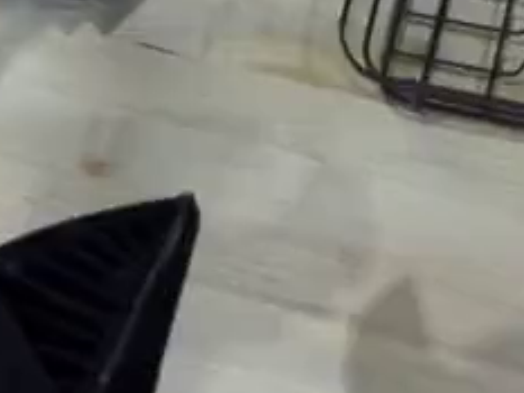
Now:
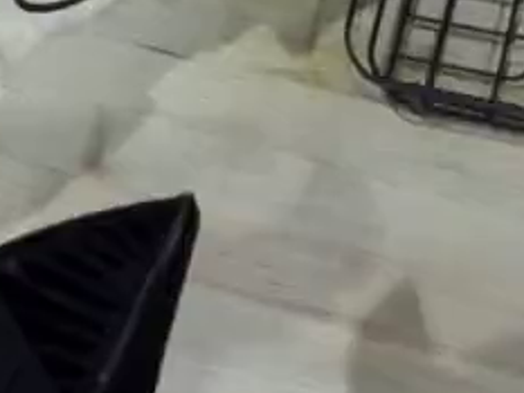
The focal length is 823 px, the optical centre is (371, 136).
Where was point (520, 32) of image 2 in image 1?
[515, 28]
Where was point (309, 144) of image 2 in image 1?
[304, 141]
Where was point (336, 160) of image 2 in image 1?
[331, 157]
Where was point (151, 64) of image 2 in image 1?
[143, 60]
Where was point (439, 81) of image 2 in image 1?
[434, 78]
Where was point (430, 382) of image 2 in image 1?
[427, 379]
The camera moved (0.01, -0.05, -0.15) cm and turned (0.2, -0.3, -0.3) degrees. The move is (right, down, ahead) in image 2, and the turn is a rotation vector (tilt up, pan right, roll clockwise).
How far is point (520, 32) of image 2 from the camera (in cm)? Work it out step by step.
In image 1: (515, 28)
Lens distortion: small
With the camera's turn undone = (515, 28) rotated by (-0.2, 0.3, 0.3) degrees = (520, 32)
Shift in x = 520 - 520 = 0 px, too small to triangulate
Depth ≈ 52.4 cm
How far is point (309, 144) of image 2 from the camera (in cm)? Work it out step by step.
In image 1: (304, 141)
Lens distortion: small
With the camera's turn undone = (304, 141) rotated by (-0.2, 0.3, 0.3) degrees = (308, 144)
Shift in x = 308 - 309 = -1 px, too small to triangulate
Depth ≈ 51.3 cm
